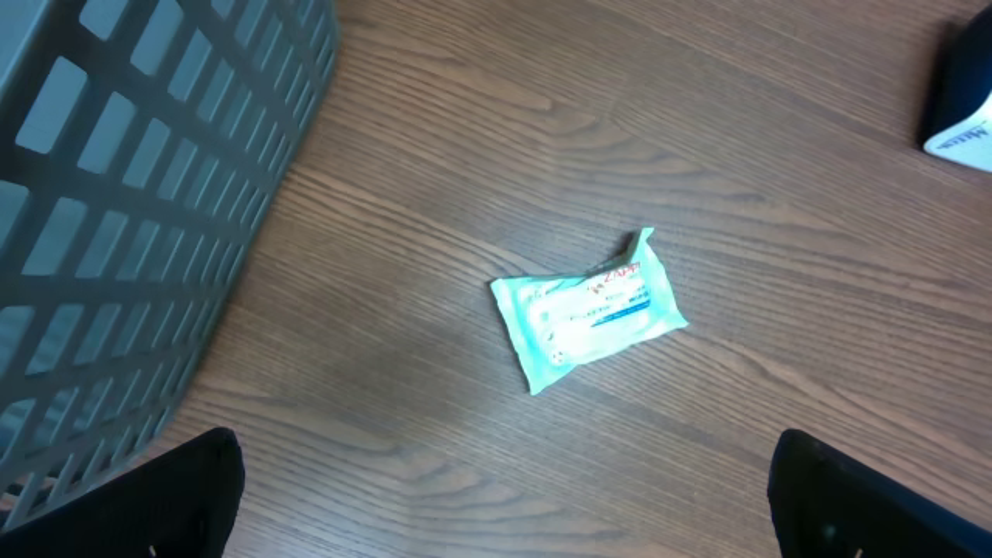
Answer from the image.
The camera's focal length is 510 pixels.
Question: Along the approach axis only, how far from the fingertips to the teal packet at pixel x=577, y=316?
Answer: Approx. 23.2 cm.

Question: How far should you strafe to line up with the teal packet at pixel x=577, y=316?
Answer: 5.5 cm right.

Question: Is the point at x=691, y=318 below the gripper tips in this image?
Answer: No.

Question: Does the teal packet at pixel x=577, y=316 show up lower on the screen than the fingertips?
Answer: No.

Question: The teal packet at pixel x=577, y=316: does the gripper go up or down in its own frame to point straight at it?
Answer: Down.

